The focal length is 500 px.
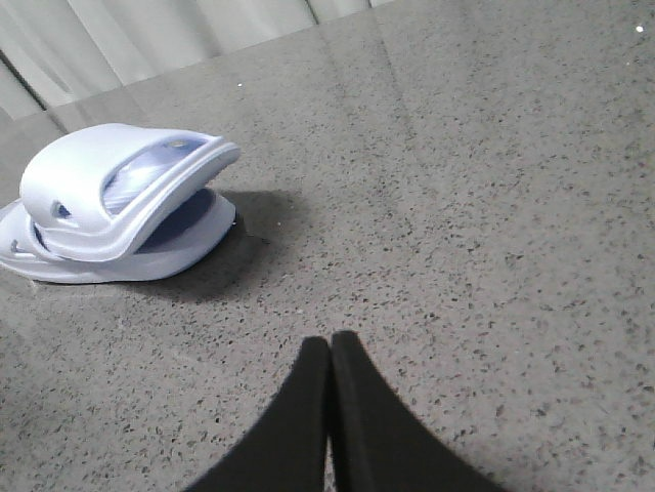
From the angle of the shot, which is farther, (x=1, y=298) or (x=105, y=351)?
(x=1, y=298)

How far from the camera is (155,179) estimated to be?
260mm

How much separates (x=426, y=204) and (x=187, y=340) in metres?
0.151

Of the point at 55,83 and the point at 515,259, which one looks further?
the point at 55,83

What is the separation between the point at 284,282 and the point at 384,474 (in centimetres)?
21.7

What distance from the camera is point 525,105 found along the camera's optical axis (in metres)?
0.311

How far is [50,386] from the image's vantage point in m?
0.295

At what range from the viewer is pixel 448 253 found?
0.244 metres

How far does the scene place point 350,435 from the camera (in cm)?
7.4

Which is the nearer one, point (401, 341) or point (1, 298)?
point (401, 341)

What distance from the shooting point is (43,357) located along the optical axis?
321mm

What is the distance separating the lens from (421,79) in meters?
0.395

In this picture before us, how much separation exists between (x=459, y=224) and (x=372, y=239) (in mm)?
48

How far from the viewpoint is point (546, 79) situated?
0.323 meters

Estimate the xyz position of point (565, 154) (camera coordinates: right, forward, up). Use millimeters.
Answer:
(122, 263, 42)

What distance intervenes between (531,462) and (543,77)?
25.0 centimetres

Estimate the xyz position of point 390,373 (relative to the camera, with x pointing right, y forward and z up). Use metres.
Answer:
(0.024, 0.207, -0.057)

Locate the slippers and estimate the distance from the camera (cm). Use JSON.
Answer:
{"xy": [123, 210], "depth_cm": 25.3}
